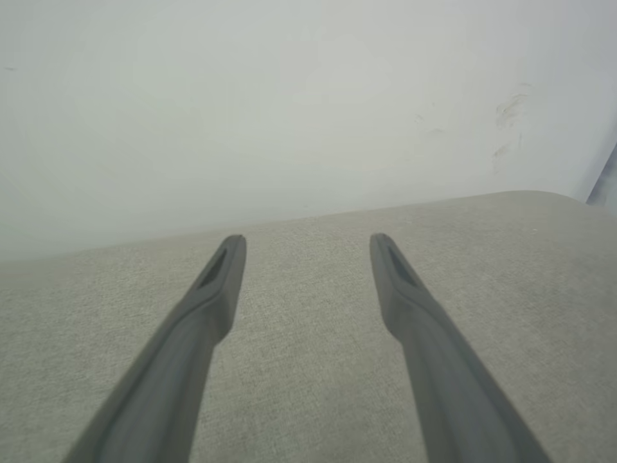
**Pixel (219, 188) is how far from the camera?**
about 50.9 cm

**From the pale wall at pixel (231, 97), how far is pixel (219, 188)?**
about 14.1 cm

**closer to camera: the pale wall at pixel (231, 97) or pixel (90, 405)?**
pixel (90, 405)

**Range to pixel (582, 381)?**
about 20.4 cm

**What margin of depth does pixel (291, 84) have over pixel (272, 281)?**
about 18.2 cm

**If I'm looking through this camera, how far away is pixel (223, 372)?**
about 20.5 cm

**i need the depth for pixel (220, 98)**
about 44.3 cm

